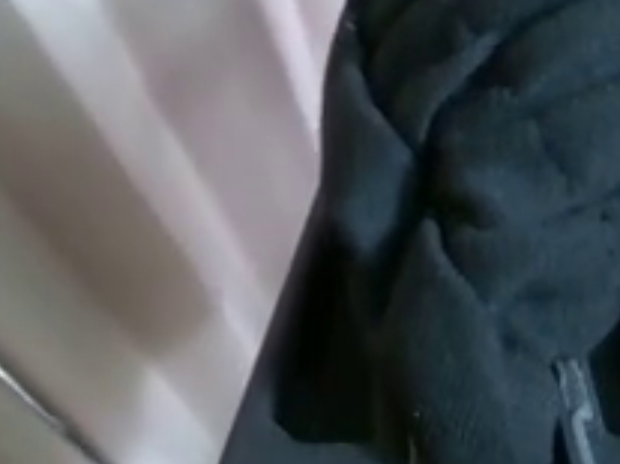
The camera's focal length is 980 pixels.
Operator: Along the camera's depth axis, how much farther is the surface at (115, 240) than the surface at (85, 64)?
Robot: 14.3 centimeters
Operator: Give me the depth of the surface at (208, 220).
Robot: 109.1 centimeters
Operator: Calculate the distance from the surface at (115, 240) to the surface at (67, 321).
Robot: 9.1 centimeters
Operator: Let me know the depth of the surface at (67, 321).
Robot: 97.9 centimeters
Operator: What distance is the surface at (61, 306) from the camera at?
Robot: 96.6 centimeters
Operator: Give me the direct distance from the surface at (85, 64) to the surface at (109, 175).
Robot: 12.3 centimeters
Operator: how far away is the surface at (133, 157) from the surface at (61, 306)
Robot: 16.2 centimeters
